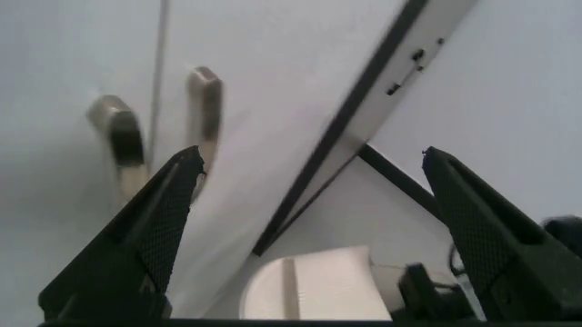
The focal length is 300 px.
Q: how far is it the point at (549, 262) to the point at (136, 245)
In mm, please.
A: 104 mm.
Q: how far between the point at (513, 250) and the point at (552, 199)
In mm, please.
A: 1403 mm.
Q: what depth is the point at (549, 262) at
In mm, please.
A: 71 mm.
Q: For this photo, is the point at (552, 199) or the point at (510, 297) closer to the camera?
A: The point at (510, 297).
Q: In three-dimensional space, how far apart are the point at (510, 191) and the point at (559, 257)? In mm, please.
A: 1370 mm.
